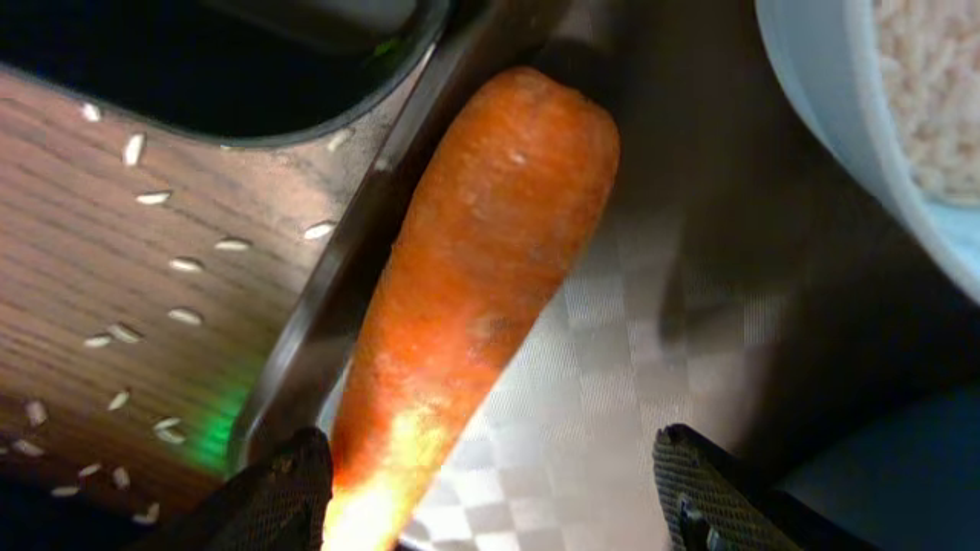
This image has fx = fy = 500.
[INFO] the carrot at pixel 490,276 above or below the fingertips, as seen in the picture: above
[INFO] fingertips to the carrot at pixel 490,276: 4 centimeters
